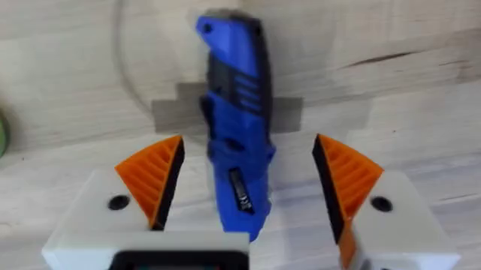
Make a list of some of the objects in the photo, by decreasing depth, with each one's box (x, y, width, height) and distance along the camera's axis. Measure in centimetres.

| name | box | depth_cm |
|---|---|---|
| green round object | [0, 118, 8, 39] | 22.8 |
| blue utility knife | [196, 10, 79, 232] | 19.4 |

